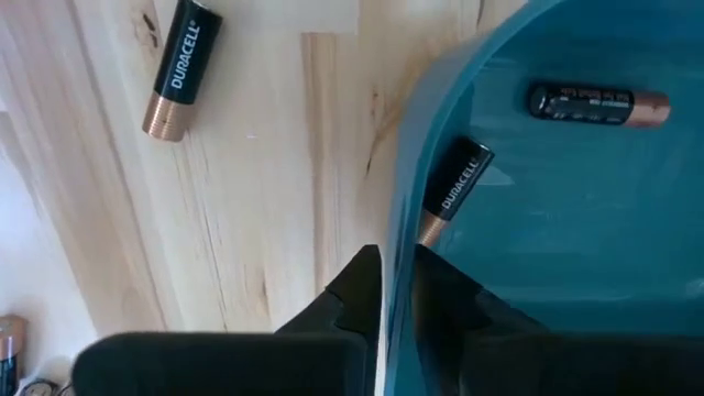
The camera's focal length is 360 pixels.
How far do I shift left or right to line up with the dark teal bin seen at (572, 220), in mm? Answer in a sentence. Lining my fingers up with the dark teal bin seen at (572, 220) takes a sideways move of 90 millimetres to the right.
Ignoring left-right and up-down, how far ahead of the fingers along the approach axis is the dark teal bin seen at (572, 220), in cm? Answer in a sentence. The forward offset of the dark teal bin seen at (572, 220) from the gripper's fingertips along the gripper's pointing direction is 5.6 centimetres.
